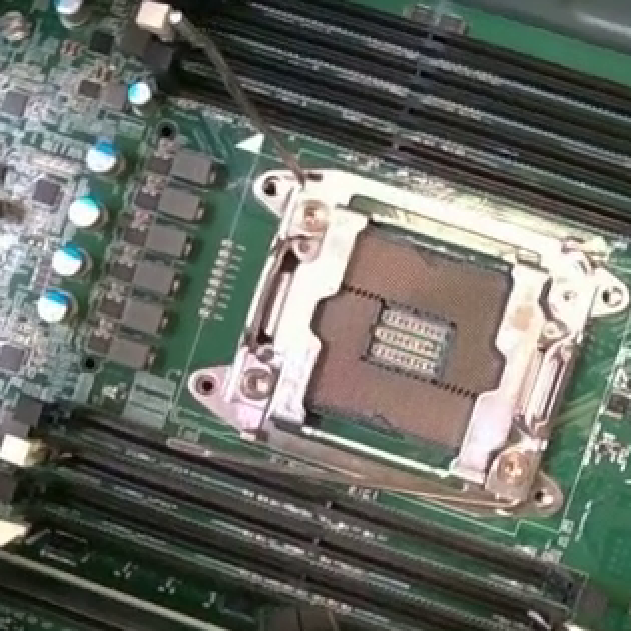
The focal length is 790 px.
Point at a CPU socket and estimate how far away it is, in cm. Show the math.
Pixel: (415, 325)
Edges: (258, 290), (564, 391)
Span in the image = sqrt((564 - 258)^2 + (391 - 290)^2) = 322 px
Physical span: about 8.4 cm
Depth = focal length * physical span / span in the image = 790 * 8.4 / 322 = 20.6 cm
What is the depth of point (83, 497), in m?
0.21
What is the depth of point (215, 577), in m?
0.21
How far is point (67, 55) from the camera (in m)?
0.22
